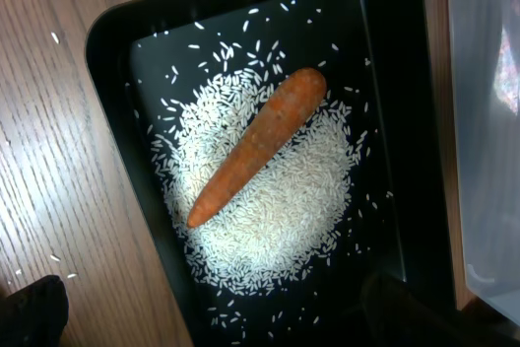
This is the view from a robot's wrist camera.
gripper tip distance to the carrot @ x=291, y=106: 13.3 centimetres
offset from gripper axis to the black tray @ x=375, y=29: 10.8 centimetres right, 6.8 centimetres up
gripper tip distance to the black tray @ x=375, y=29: 20.7 centimetres
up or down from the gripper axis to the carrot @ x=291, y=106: up
